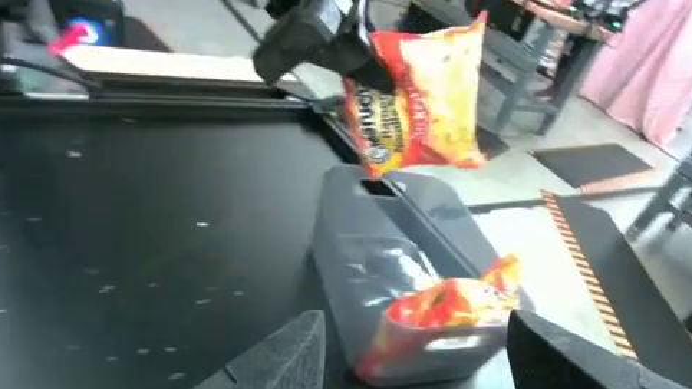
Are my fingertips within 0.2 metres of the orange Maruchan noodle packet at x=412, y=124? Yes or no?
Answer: No
